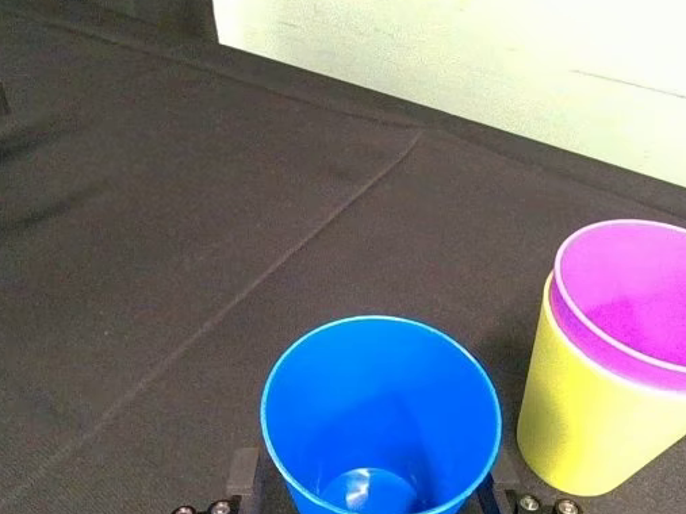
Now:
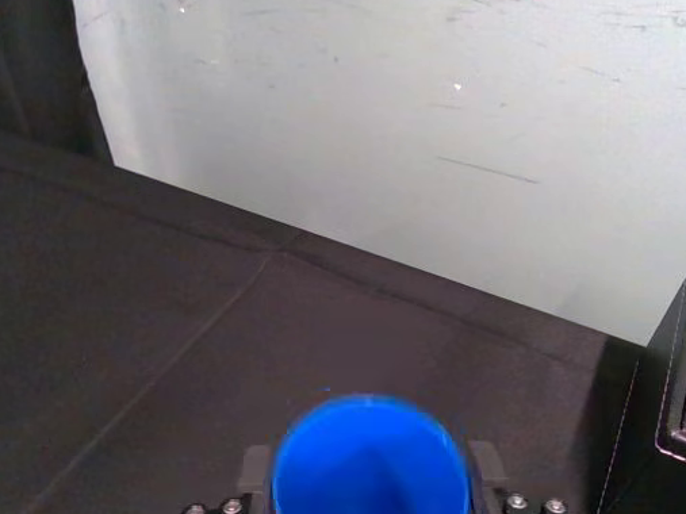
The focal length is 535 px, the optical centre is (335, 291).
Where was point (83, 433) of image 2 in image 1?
[247, 273]
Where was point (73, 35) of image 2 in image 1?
out of view
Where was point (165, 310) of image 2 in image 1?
[316, 173]
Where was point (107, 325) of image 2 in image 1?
[258, 182]
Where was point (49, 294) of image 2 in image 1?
[194, 153]
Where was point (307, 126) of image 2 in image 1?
[428, 36]
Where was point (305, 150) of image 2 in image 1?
[421, 64]
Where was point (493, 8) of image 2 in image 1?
out of view
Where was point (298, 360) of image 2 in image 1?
[465, 225]
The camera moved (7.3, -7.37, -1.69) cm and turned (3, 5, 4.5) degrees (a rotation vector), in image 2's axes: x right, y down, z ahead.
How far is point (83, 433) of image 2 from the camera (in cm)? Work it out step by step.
Same point in image 1: (247, 273)
Lens distortion: small
Corrected for the turn = (247, 273) rotated by (-3, -5, -4.5) degrees = (198, 310)
Disparity in y = 310 - 433 = -123 px
Pixels from centre = 310 - 291 = 19 px
Depth = (focal length · move down - pixels from centre · move ahead) / disparity = (535 · (-7.37) - 19 · (-1.69)) / (-123) = (-3942.95 - (-32.11)) / (-123) = -3910.84 / (-123) = 31.8 cm
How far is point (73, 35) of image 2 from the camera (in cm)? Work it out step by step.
Same point in image 1: out of view, so can't triangulate
Estimated depth ≈ 68.7 cm
